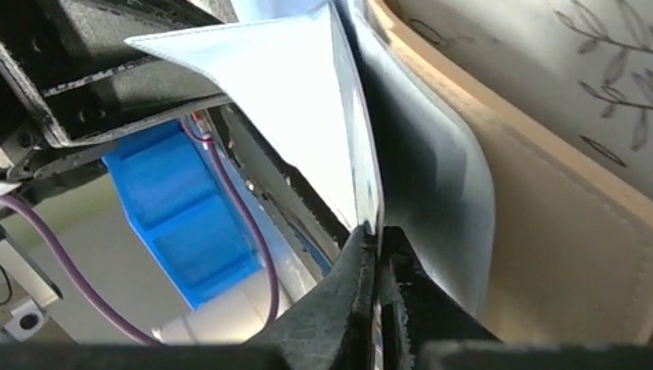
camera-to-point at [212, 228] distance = 0.825 metres
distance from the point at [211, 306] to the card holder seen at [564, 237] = 0.729 metres
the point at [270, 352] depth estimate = 0.035 metres
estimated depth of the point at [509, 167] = 0.098 metres
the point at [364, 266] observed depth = 0.111 metres
